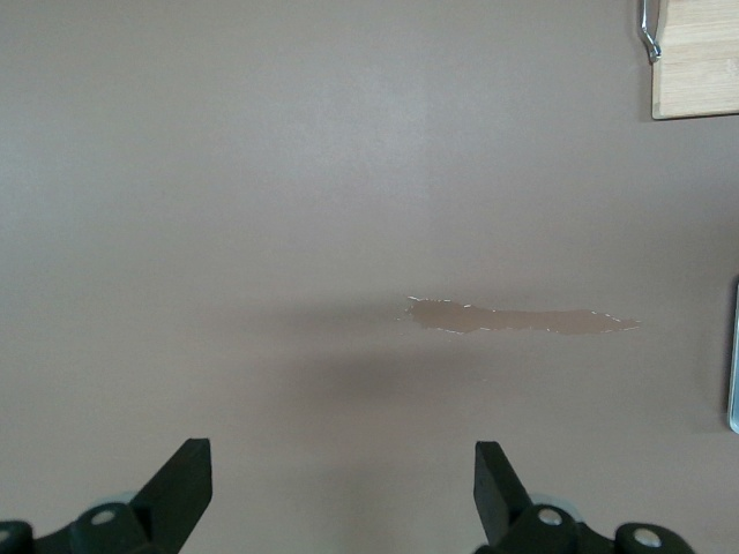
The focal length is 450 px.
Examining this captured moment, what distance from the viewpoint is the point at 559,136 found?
51.2 cm

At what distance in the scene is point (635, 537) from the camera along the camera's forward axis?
9.5cm

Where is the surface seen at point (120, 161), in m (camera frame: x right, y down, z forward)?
(-0.303, -0.145, 0.533)

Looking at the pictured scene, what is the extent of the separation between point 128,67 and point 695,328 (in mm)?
745

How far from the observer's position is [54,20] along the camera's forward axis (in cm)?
50.8

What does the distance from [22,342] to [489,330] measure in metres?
0.60

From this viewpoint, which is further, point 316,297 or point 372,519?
point 372,519

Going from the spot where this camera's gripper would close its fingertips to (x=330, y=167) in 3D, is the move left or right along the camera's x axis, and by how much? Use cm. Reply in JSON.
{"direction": "left", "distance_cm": 3.9}

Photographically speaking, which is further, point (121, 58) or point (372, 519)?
point (372, 519)

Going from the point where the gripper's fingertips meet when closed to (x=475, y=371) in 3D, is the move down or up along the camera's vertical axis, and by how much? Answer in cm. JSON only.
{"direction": "down", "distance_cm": 5.0}

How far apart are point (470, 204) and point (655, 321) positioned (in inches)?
10.63

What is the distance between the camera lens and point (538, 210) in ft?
1.73

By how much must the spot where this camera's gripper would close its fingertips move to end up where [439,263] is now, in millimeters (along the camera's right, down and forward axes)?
(90, -84, 377)

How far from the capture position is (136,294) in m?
0.56

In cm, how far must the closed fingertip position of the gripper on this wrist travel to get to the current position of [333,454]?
45.6

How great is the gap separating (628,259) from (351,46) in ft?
1.34

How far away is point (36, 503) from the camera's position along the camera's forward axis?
614mm

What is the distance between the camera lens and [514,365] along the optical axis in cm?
56.0

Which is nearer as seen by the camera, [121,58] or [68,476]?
[121,58]

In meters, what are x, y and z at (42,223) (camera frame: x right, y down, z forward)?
(-0.409, -0.073, 0.549)

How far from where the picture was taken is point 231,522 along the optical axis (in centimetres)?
60.9

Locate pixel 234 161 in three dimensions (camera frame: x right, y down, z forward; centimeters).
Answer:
(-16.4, -14.3, 52.9)

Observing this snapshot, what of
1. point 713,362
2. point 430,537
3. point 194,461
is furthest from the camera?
point 430,537

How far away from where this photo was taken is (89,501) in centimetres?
61.1

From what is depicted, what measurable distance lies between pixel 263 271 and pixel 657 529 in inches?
19.62

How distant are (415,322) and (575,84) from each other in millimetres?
330

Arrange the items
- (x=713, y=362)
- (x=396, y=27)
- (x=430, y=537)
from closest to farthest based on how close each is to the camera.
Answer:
(x=396, y=27), (x=713, y=362), (x=430, y=537)
